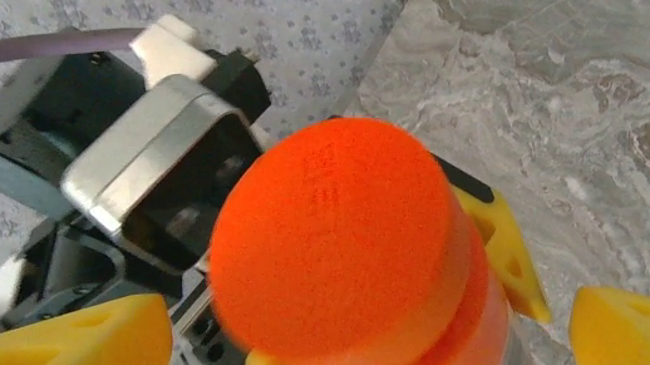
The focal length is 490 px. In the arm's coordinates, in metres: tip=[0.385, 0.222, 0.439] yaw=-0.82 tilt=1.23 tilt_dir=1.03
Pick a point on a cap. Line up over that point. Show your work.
Cap: at (331, 247)
Where the gripper would land: (369, 313)
Gap right in the image ≈ 0.005 m (measured parallel to the ground, though from here the point appears left of the landing spot)
Gap up in the image ≈ 0.006 m
Image right, in the arm's axes = (cos(yaw), sin(yaw)) = (cos(-0.82), sin(-0.82)) = (0.682, -0.731)
Image up, in the arm's axes = (-sin(yaw), cos(yaw)) = (0.731, 0.682)
Move = gap right · image right + gap up · image up = 0.005 · (0.682, -0.731) + 0.006 · (0.731, 0.682) = (0.008, 0.000) m
Target = tip + move = (0.385, 0.222) + (0.008, 0.000) = (0.393, 0.222) m
Distance to move = √(0.008² + 0.000²) = 0.008 m
Lined up before moving (within 0.02 m)? 0.008 < 0.02, so yes
